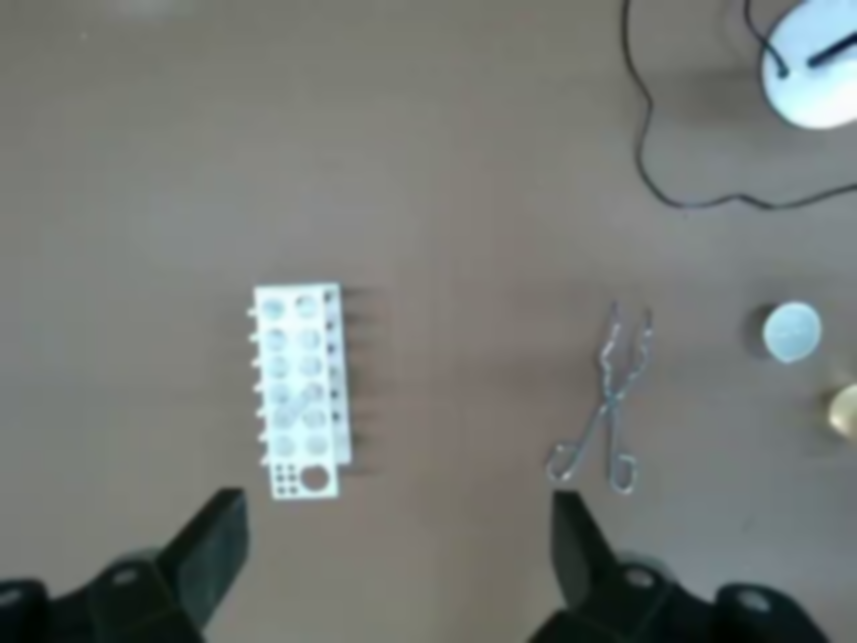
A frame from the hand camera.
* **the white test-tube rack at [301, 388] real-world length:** 0.223 m.
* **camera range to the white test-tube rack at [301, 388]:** 0.535 m.
